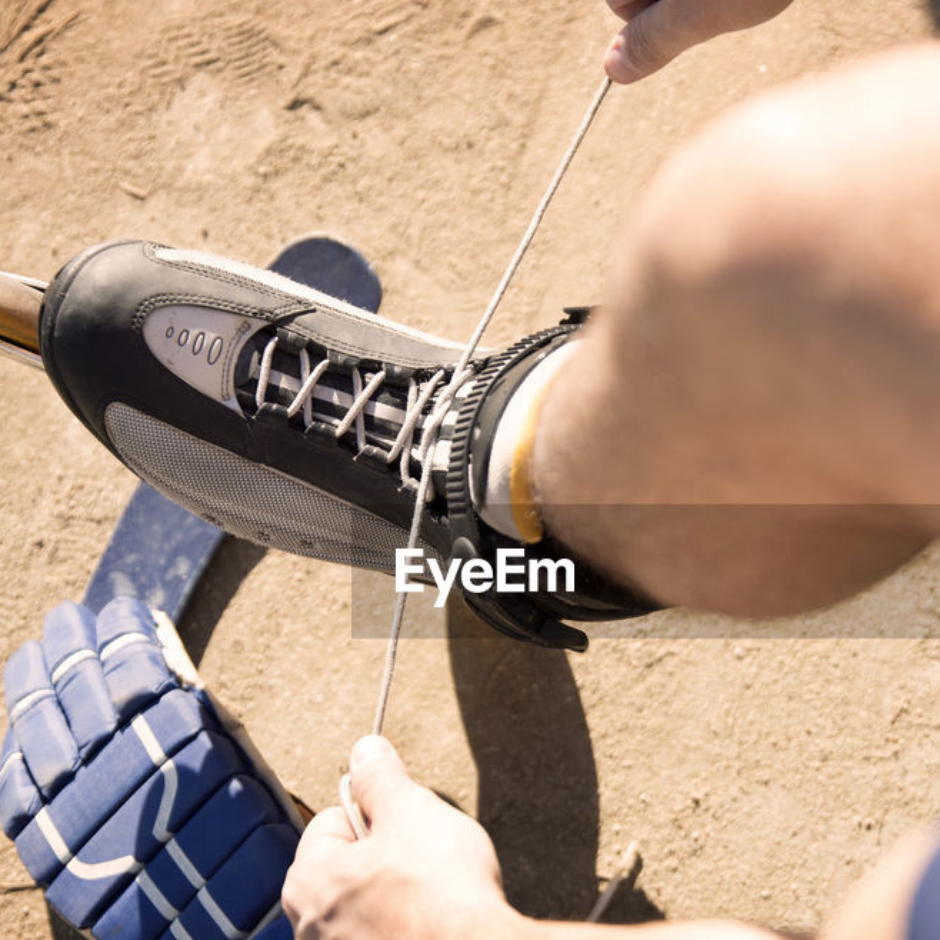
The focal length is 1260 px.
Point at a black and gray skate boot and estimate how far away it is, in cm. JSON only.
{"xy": [307, 423], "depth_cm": 54.9}
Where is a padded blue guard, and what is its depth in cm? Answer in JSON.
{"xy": [179, 859], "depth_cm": 56.8}
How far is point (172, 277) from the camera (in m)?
0.563
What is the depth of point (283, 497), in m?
0.572
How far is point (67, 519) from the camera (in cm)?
70.6
